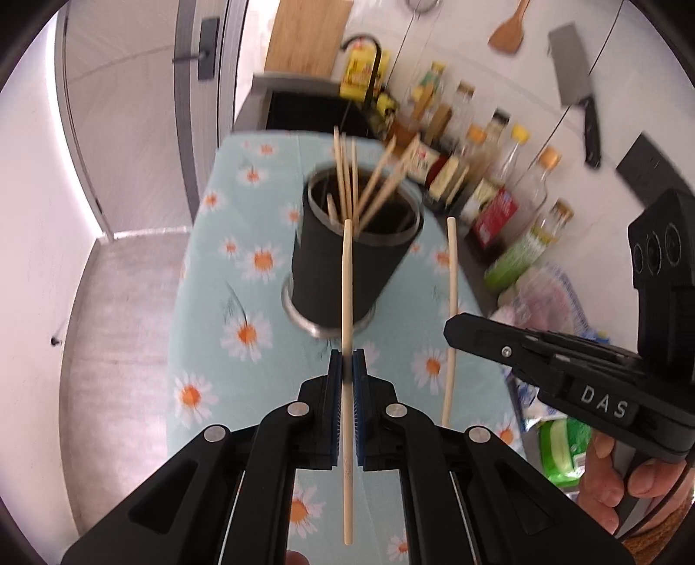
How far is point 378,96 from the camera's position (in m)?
0.795

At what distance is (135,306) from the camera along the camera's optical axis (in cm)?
105.0

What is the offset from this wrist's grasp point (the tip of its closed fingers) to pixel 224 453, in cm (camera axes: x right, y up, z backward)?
(-3.5, -1.0, 7.2)

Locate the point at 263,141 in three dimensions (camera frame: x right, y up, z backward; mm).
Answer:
(-193, 337, -514)

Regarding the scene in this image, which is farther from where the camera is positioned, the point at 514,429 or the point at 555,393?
the point at 514,429

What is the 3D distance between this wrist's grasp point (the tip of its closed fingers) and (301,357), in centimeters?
17.6

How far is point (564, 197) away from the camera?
0.312 metres

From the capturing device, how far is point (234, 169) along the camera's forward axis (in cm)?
43.9

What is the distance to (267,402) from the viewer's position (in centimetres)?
25.7

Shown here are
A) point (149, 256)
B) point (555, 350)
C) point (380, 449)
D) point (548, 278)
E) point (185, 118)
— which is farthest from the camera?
point (149, 256)

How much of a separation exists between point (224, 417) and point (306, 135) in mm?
607

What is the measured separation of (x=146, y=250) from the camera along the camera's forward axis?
121.8 centimetres

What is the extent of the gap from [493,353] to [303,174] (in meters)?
0.461

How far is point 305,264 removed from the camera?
23.7 cm

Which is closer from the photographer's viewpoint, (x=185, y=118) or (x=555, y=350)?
(x=555, y=350)

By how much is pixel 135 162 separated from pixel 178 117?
13.34 inches

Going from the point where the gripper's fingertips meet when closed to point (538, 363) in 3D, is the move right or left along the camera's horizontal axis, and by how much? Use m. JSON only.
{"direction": "right", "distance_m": 0.078}

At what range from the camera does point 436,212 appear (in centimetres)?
50.3

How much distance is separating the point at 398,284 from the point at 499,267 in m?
0.188

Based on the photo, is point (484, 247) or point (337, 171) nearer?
point (337, 171)

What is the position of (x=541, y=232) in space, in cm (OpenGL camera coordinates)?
(29.1, 8.9, -32.4)

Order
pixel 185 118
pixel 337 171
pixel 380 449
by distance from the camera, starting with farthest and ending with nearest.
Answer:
pixel 185 118, pixel 337 171, pixel 380 449

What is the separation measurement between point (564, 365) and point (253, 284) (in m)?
0.326

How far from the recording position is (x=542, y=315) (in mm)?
294

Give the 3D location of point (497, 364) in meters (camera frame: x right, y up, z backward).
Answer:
(0.222, -0.111, -0.351)

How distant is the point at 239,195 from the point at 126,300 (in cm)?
119.5

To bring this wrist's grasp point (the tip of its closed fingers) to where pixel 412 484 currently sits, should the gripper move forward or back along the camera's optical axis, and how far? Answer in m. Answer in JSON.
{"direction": "back", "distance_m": 0.079}
